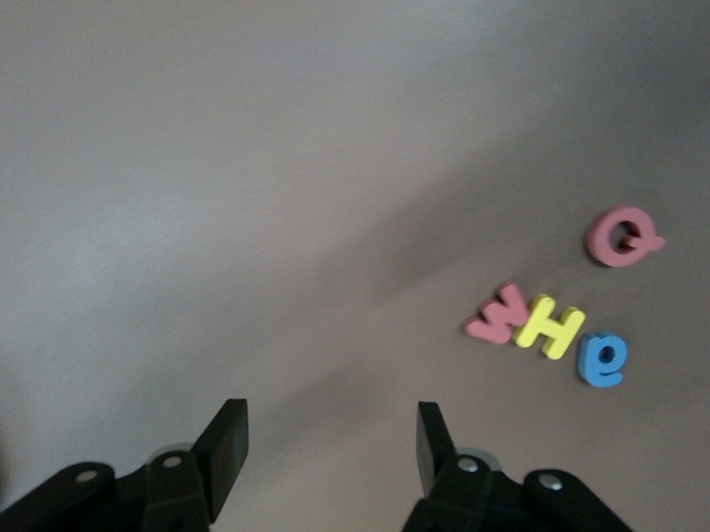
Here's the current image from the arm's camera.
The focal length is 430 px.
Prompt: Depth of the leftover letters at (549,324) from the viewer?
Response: approximately 24.2 centimeters

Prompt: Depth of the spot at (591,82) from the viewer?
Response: approximately 21.5 centimeters

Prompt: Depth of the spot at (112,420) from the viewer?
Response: approximately 25.7 centimeters

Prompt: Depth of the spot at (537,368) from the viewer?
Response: approximately 25.8 centimeters

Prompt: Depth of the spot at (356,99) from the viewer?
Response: approximately 21.4 centimeters

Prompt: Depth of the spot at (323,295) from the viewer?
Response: approximately 24.1 centimeters

